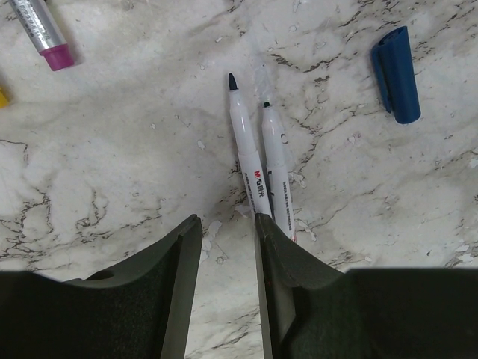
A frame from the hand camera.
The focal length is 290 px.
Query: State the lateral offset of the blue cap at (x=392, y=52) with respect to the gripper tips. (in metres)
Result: About 0.070 m to the right, I think.
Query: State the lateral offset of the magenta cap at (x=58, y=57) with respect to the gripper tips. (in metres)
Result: About 0.062 m to the left, I think.
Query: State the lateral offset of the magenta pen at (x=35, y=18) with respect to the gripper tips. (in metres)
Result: About 0.065 m to the left, I think.
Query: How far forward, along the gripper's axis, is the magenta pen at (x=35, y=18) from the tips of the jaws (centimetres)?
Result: Something like 2.9 cm.
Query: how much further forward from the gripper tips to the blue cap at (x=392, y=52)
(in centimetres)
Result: Roughly 3.7 cm ahead of the tips.
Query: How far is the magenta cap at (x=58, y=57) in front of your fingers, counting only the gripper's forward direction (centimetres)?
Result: Still 2.6 cm.
